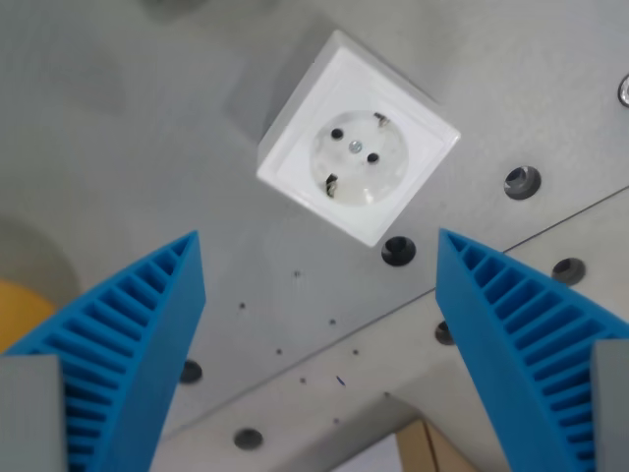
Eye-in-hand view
**What's the range from the camera to pixel (x=502, y=223) (inches)? A rough figure will do.**
12 inches, roughly.

**how far is it the white socket at (x=358, y=137) to pixel (x=99, y=23)
[inches] A rough figure will do. It may not be in the frame, in which case answer 'n/a'.**
Around 5 inches, point to point.

**How far are pixel (x=541, y=83) and pixel (x=310, y=202) from each other (inches)? A rough figure will do.**
Close to 5 inches.

